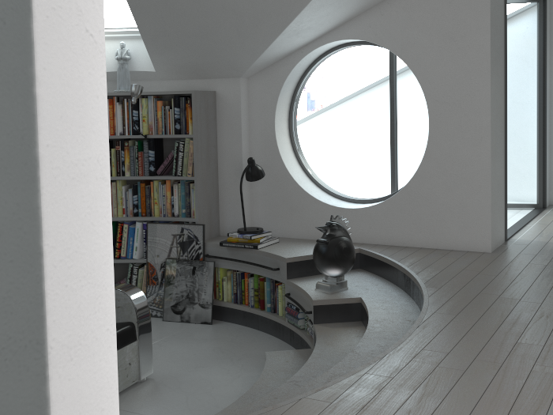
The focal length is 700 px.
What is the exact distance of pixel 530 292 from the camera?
4.36 m

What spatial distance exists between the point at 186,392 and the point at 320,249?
134cm

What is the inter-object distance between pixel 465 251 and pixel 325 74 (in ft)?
107

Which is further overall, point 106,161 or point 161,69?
point 161,69

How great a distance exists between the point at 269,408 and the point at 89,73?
6.26 feet

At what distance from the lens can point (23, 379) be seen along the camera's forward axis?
3.79 feet

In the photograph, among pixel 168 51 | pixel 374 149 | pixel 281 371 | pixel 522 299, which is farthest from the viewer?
pixel 374 149

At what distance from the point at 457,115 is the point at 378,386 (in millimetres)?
3123

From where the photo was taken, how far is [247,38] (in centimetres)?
574

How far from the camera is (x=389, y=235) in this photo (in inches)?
235

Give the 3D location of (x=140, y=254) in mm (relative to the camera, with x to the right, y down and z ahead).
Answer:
(-1265, 428, 6668)

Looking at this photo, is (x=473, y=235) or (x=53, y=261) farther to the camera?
(x=473, y=235)

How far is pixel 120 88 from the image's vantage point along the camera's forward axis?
647cm

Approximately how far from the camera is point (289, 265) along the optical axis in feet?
18.4

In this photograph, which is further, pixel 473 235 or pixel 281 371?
pixel 473 235

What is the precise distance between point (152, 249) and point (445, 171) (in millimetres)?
2743

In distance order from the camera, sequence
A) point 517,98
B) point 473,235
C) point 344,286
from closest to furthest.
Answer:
point 344,286 < point 473,235 < point 517,98

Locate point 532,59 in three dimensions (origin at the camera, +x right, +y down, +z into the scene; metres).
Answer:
(10.60, -6.11, 28.14)

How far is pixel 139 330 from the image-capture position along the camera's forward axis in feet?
16.1

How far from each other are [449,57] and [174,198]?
2.77 m

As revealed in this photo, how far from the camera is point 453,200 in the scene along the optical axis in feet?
18.5

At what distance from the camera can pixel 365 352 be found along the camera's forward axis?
12.8ft

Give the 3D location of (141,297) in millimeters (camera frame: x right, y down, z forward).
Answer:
(-936, 620, 4988)
